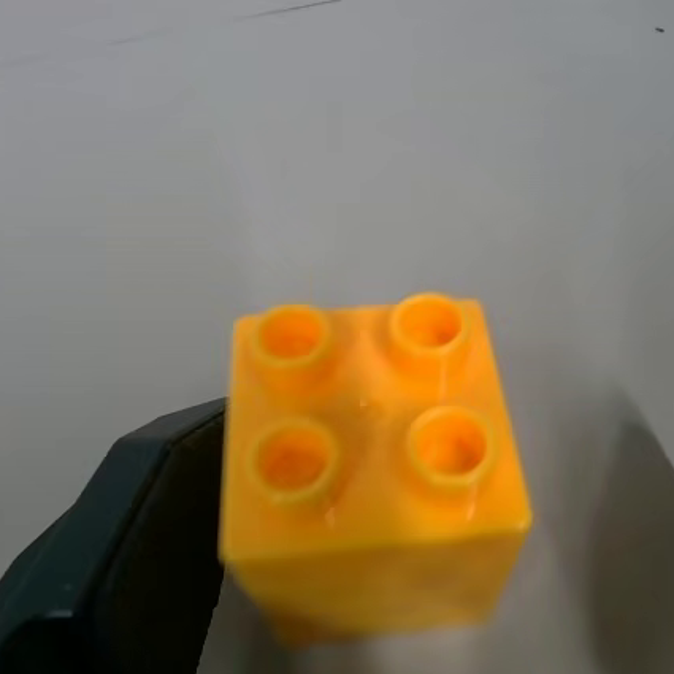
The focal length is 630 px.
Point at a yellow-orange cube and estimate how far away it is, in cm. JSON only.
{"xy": [376, 511], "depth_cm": 7.0}
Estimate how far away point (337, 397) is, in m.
0.078
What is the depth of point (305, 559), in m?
0.069
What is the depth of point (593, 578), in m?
0.098
